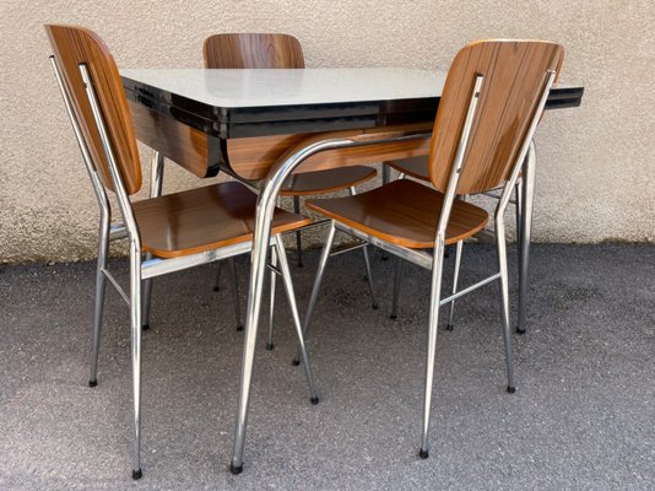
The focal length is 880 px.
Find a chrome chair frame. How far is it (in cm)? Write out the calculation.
Pixel: (146, 263)
Edge pixels: (54, 57), (312, 403)
Size in the image = √((312 − 54)² + (403 − 57)²) = 432 px
Actual size ≈ 86.6 cm
Depth = focal length × actual size / size in the image = 880 × 86.6 / 432 = 176.4 cm
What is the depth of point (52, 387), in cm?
212.2
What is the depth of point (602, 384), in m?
2.230
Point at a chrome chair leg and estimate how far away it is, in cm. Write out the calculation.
Pixel: (135, 352)
Edge pixels: (133, 242), (137, 478)
Size in the image = √((137 − 133)² + (478 − 242)²) = 236 px
Actual size ≈ 47.0 cm
Depth = focal length × actual size / size in the image = 880 × 47.0 / 236 = 175.3 cm
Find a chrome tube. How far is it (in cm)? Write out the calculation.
Pixel: (135, 263)
Edge pixels: (84, 64), (139, 476)
Size in the image = √((139 − 84)² + (476 − 64)²) = 416 px
Actual size ≈ 82.6 cm
Depth = focal length × actual size / size in the image = 880 × 82.6 / 416 = 174.7 cm
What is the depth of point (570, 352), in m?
2.385
